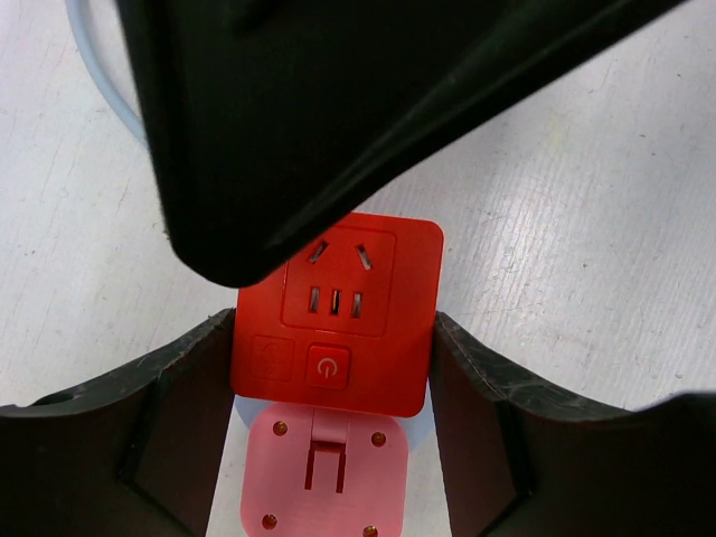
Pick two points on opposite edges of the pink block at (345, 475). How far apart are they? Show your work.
True size ≈ 6.3 cm
Opposite edges: (247, 468), (405, 480)
Apparent size = sqrt((405 - 247)^2 + (480 - 468)^2) = 158 px
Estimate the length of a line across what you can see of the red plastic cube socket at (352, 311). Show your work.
True size ≈ 5.7 cm
Opposite edges: (239, 297), (433, 321)
Apparent size = sqrt((433 - 239)^2 + (321 - 297)^2) = 195 px
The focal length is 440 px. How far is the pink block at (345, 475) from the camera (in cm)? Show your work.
Distance from the camera = focal length * true size / apparent size = 440 * 6.3 / 158 = 17.5 cm
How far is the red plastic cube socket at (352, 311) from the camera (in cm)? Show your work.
Distance from the camera = focal length * true size / apparent size = 440 * 5.7 / 195 = 12.9 cm
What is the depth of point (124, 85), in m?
0.224
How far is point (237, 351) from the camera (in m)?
0.130
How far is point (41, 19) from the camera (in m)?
0.226
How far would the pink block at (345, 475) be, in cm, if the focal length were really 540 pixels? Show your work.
Distance from the camera = focal length * true size / apparent size = 540 * 6.3 / 158 = 21.5 cm
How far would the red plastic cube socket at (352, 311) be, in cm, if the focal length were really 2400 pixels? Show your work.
Distance from the camera = focal length * true size / apparent size = 2400 * 5.7 / 195 = 70.2 cm
